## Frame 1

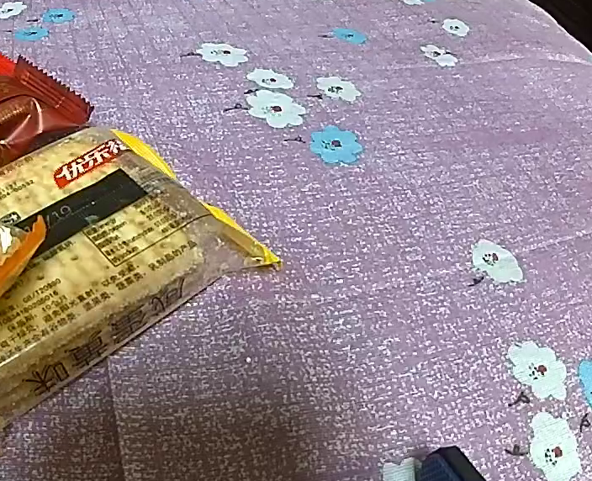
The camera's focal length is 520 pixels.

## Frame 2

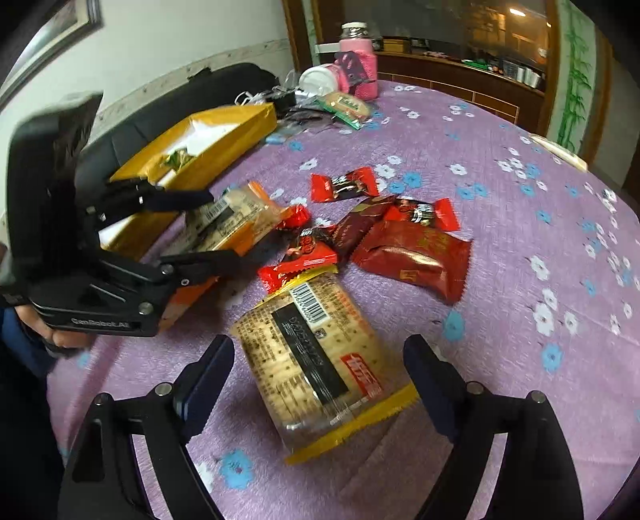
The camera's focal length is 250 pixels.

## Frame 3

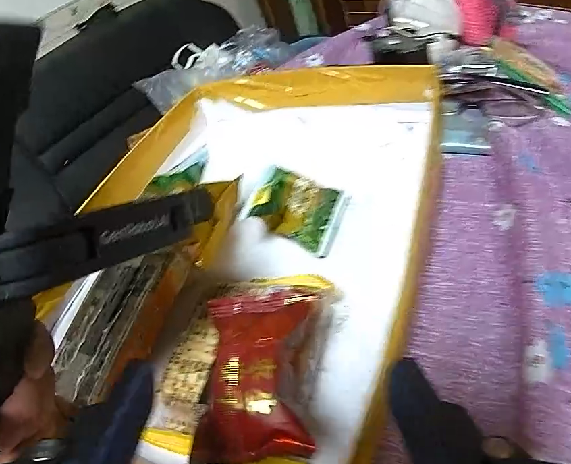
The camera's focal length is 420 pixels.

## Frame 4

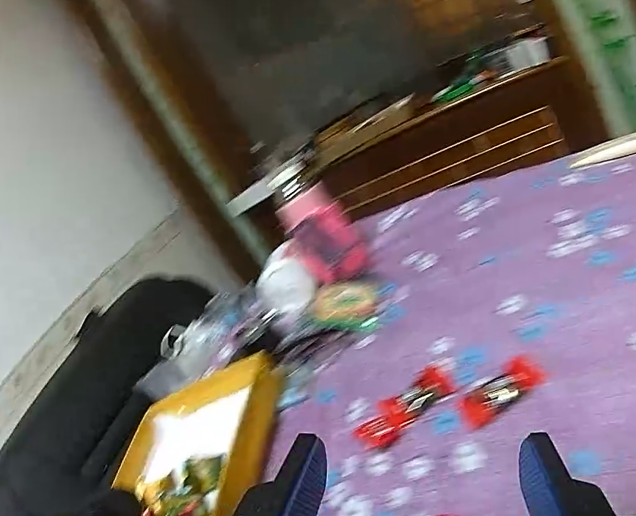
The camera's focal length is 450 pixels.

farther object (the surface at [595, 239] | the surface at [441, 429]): the surface at [595, 239]
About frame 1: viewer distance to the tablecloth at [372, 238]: 16.1 centimeters
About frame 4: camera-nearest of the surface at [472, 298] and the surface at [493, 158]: the surface at [472, 298]
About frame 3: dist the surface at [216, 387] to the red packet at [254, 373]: 1.6 centimeters
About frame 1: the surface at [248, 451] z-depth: 10.9 centimeters
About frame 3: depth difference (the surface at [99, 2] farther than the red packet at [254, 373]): 104.6 centimeters
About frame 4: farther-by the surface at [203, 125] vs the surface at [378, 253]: 95.3 centimeters
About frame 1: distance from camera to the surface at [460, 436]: 11.9 centimeters
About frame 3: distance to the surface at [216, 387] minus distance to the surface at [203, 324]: -5.1 centimeters
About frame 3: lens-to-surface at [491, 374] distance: 15.9 centimeters
